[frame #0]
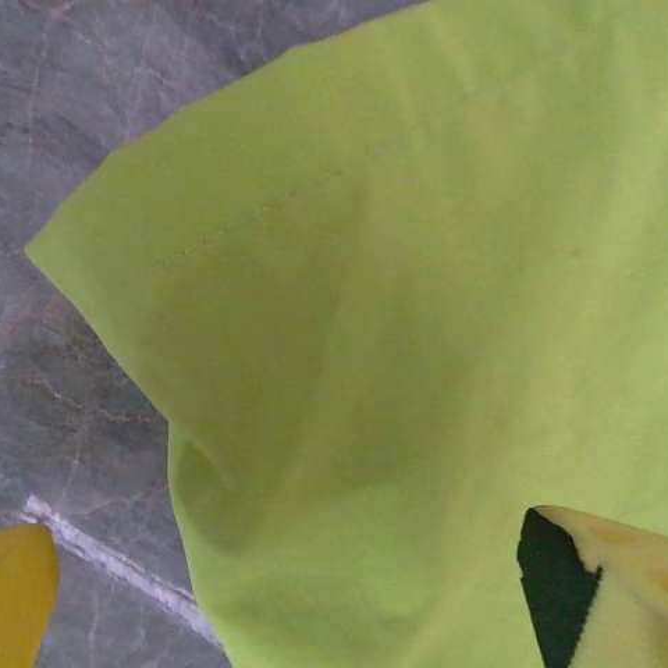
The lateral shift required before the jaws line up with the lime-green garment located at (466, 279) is 4.1 cm right.
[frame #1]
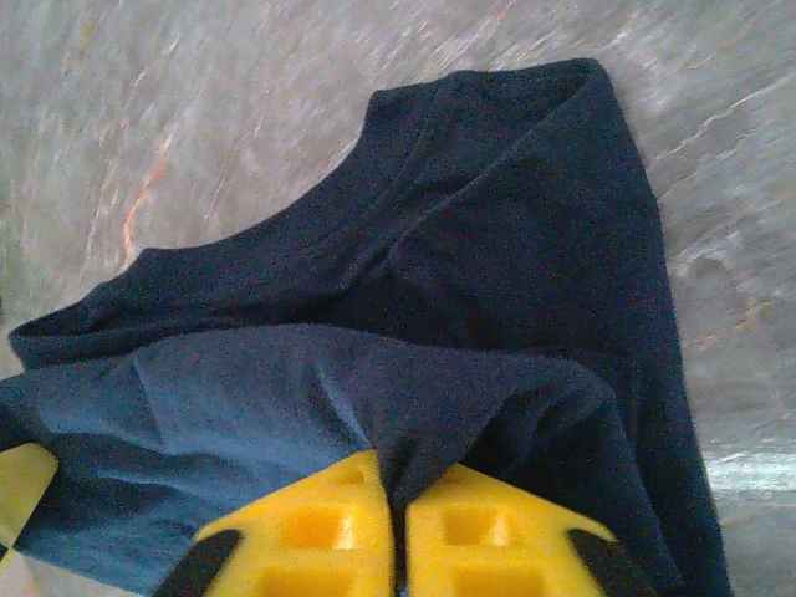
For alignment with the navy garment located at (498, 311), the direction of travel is right.
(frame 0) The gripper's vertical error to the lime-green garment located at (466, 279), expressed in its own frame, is 2.9 cm up.
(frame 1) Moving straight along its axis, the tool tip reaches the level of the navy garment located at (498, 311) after 8.8 cm.
